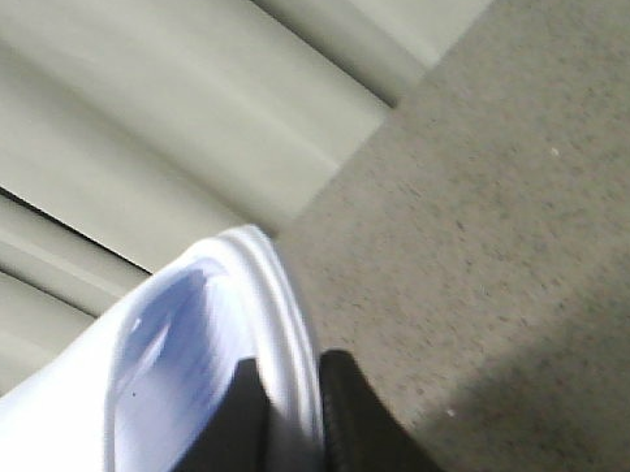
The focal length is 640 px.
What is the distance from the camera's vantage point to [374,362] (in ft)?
1.22

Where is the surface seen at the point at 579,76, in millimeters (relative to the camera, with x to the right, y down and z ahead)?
(150, -91, 367)

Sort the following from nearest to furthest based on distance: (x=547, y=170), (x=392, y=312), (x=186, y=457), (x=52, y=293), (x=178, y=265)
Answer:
(x=186, y=457) → (x=178, y=265) → (x=547, y=170) → (x=392, y=312) → (x=52, y=293)

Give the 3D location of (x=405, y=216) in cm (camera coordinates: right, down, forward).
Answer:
(6.1, -1.3, 43.2)

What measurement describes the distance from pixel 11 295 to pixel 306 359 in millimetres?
584

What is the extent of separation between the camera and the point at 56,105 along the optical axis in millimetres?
529

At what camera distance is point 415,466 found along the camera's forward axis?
0.08 metres

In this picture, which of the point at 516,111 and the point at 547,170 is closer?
the point at 547,170

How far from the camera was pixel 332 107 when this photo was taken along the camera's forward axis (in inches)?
20.91

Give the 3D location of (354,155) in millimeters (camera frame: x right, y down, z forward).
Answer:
(34, -70, 551)

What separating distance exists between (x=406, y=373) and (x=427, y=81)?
266 millimetres

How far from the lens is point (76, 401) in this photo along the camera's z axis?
0.15 metres

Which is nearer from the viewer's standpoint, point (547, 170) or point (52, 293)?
point (547, 170)

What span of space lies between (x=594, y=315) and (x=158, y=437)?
18.9 cm

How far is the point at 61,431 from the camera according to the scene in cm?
15.1

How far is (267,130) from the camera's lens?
548mm

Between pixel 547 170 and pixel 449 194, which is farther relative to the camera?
pixel 449 194

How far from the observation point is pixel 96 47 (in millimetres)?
518

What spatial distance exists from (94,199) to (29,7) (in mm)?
162

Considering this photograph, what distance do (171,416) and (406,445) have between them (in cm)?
9.8

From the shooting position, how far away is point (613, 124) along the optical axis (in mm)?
324

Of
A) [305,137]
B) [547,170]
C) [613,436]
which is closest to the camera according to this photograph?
[613,436]

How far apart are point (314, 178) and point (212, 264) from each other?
1.408ft
